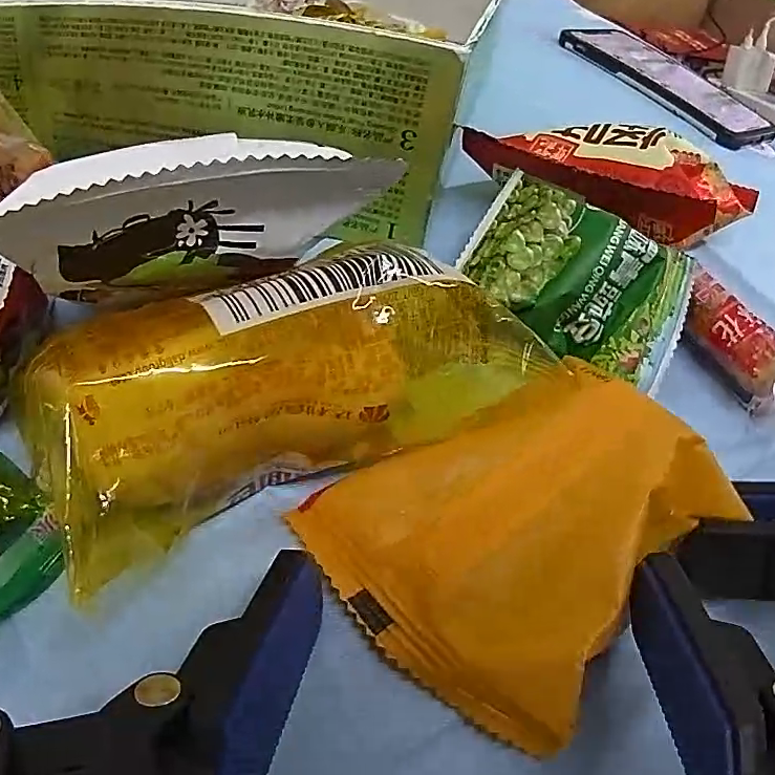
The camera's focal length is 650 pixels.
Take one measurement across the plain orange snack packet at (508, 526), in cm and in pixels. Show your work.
Physical size ~ 7.3 cm
Edges: (396, 666), (623, 383)
Apparent size = sqrt((623 - 396)**2 + (666 - 383)**2) = 363 px
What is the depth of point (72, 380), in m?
0.093
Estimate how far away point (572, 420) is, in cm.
13.0
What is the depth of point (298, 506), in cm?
13.0
